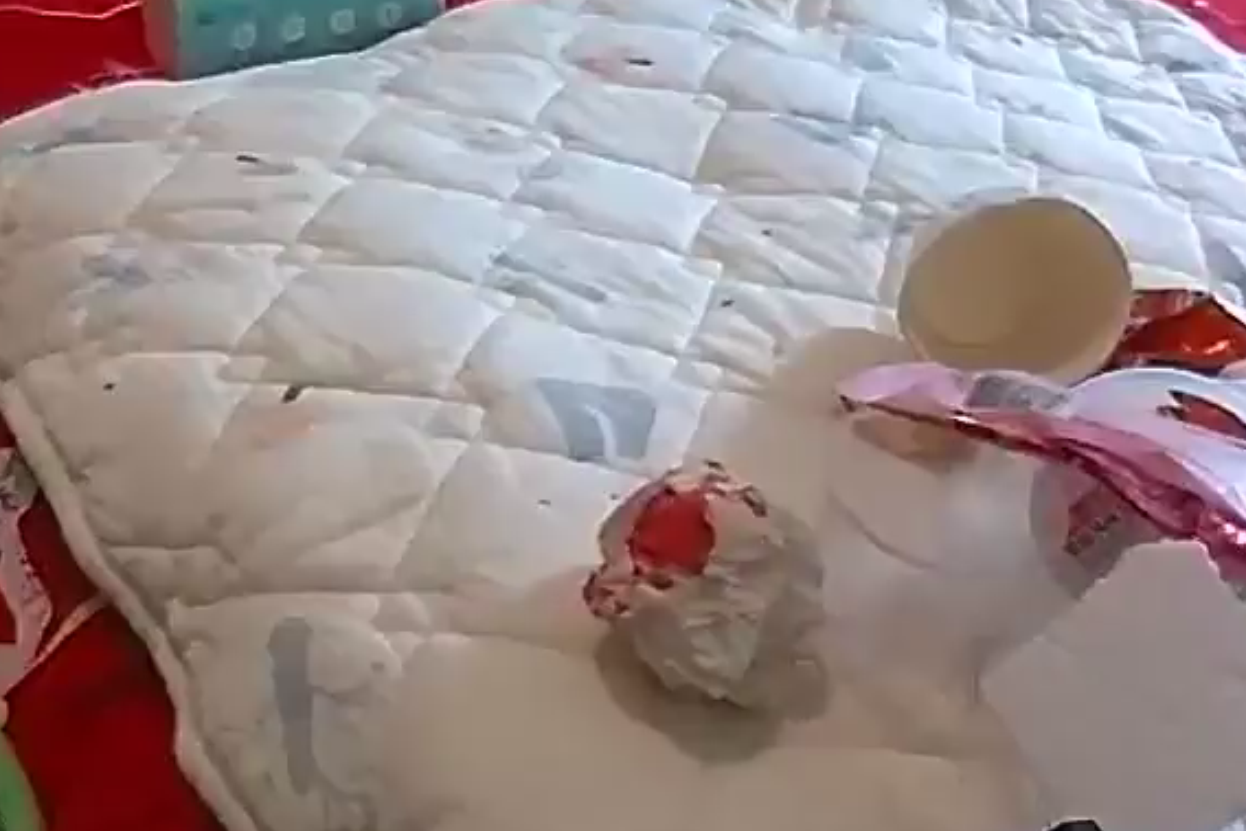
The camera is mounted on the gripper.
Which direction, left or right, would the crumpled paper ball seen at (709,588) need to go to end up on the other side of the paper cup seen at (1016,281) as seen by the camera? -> right
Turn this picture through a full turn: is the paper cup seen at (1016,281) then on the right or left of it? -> right
